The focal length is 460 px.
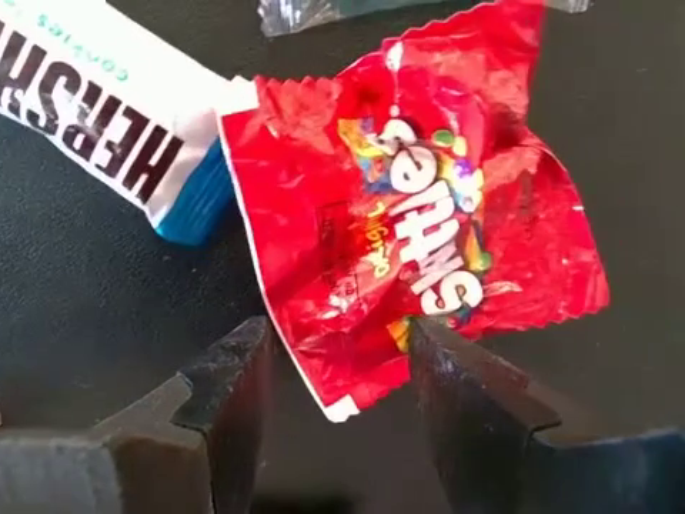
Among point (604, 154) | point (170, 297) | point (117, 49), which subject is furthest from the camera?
point (604, 154)

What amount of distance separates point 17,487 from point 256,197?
0.197 ft

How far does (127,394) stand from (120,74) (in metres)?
0.068

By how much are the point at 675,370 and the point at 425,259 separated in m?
0.099

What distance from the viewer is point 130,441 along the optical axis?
35 mm

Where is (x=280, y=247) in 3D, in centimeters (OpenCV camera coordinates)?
(-1.2, -0.2, 8.8)

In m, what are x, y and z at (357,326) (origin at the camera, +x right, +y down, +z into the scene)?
(0.003, 0.014, 0.096)

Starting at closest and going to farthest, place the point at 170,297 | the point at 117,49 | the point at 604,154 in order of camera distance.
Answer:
the point at 117,49, the point at 170,297, the point at 604,154

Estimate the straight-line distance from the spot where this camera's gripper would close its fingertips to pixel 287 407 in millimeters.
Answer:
22

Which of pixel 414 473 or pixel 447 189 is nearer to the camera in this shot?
pixel 447 189

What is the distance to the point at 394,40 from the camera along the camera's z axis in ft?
0.291

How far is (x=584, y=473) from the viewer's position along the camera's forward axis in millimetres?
52

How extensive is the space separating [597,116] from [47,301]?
0.133 metres

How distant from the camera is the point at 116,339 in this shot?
9.7 centimetres

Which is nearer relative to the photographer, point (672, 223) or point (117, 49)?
point (117, 49)

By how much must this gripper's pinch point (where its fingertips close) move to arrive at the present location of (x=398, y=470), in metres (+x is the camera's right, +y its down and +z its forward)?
(0.014, 0.038, 0.015)

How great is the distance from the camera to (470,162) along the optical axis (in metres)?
0.093

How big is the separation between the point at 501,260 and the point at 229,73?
6.9 centimetres

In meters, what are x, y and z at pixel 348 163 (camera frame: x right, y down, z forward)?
(0.001, -0.018, 0.089)

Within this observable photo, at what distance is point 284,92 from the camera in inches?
3.37

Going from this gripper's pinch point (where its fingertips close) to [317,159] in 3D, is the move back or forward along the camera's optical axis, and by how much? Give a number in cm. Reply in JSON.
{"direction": "back", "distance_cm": 2.3}

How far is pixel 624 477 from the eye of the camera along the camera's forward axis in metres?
0.047

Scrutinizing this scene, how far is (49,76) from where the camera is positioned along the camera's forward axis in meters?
0.074

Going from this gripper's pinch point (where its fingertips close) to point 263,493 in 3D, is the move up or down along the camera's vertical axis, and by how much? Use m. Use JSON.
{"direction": "down", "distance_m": 0.040}

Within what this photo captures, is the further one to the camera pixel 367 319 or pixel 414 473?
pixel 414 473

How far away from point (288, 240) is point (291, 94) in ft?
0.089

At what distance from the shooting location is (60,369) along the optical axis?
0.311 feet
